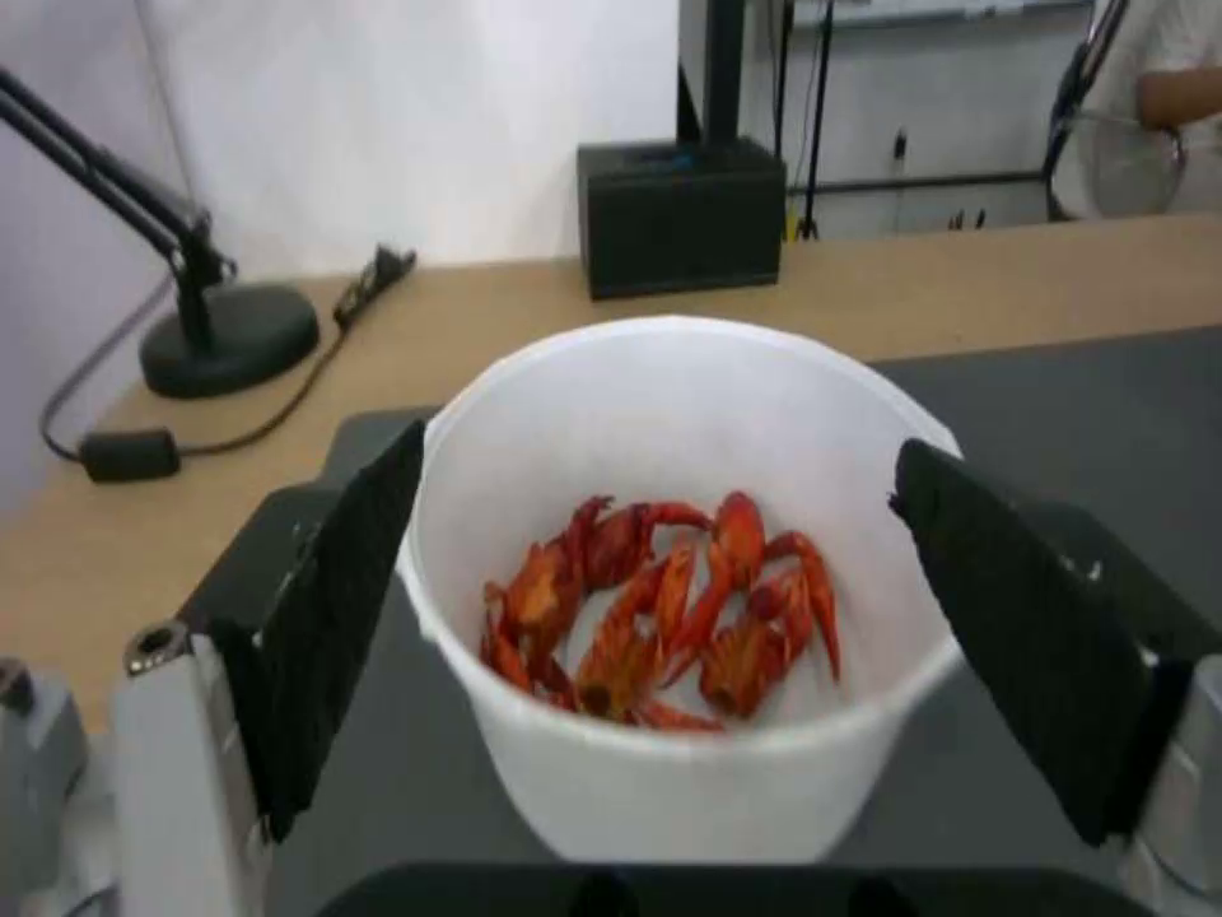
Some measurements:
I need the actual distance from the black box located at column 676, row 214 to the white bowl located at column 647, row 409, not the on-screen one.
12.3 in
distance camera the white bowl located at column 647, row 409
14.1 in
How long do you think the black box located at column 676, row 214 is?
8.2 in
